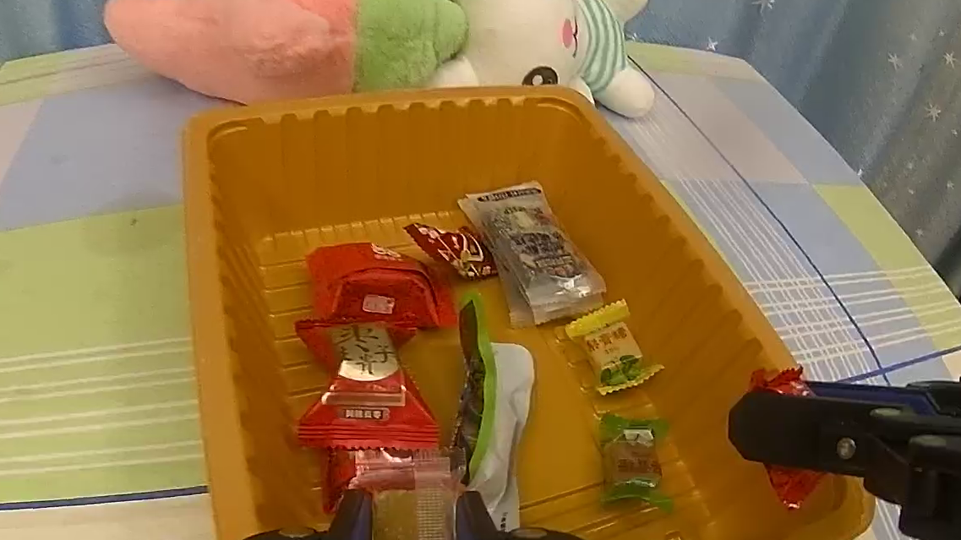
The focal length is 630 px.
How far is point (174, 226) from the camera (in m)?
0.325
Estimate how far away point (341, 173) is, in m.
0.309
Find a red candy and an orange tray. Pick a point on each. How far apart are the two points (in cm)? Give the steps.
Red candy: pixel (363, 283), depth ≈ 27.1 cm
Orange tray: pixel (279, 181), depth ≈ 30.0 cm
Offset in the image plane ≈ 7.1 cm
Depth offset = 30.0 − 27.1 = 2.9 cm
Straight-line distance = √(offset in the image plane² + depth offset²) = √(7.1² + 2.9²) = 7.7 cm
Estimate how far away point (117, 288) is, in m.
0.294
